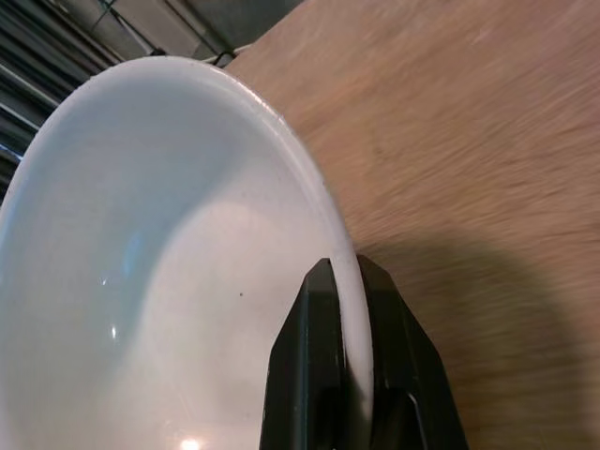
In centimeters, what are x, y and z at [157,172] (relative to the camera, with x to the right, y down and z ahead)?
(-5.1, -1.6, 13.4)

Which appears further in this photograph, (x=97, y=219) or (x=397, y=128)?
(x=397, y=128)

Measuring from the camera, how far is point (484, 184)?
0.460 ft

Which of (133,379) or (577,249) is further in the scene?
(133,379)

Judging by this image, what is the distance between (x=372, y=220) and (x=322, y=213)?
95 mm

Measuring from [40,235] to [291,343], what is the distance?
0.116 metres

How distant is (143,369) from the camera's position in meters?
0.144

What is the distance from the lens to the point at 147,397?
0.142 m

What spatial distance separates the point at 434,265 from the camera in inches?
5.35

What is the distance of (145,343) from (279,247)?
2.81 inches

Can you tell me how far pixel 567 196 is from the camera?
0.390ft

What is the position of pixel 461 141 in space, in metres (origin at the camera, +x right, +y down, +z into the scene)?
(0.068, -0.032, 0.159)

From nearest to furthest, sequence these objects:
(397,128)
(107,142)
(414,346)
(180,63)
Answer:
(414,346) < (180,63) < (107,142) < (397,128)

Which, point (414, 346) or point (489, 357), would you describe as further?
point (489, 357)

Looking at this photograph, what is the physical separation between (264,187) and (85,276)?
0.281 feet

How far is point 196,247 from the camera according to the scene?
0.463 ft

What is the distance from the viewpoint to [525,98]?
0.494 ft

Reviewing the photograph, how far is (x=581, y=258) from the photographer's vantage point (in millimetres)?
107

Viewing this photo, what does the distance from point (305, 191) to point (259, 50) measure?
0.386 m

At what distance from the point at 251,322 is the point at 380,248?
5.9 cm

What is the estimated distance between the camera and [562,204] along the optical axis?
11.8 centimetres

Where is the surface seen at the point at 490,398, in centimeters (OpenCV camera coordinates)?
(5.1, 4.9, 10.2)

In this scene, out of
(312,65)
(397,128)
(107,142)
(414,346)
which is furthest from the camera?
(312,65)
